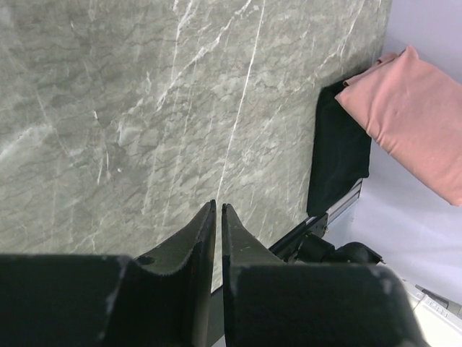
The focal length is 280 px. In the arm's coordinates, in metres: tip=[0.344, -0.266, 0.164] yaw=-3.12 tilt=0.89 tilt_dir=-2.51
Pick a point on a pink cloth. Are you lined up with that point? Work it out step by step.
Pink cloth: pixel (406, 103)
Where the gripper would land if lowered vertically: (102, 145)
Error right in the picture ≈ 0.434 m
Error up in the picture ≈ 0.004 m
Picture right, in the arm's axes = (cos(yaw), sin(yaw)) = (cos(-3.12), sin(-3.12)) = (-1.000, -0.022)
Picture up, in the arm's axes = (-sin(yaw), cos(yaw)) = (0.022, -1.000)
Move = error right × picture right + error up × picture up = 0.434 × (-1.000, -0.022) + 0.004 × (0.022, -1.000) = (-0.434, -0.014) m
New position = tip + move = (0.344, -0.266) + (-0.434, -0.014) = (-0.090, -0.280) m
Length of the move = √((-0.434)² + (-0.014)²) = 0.434 m
Lined up (within 0.02 m)? 0.434 ≥ 0.02, so no
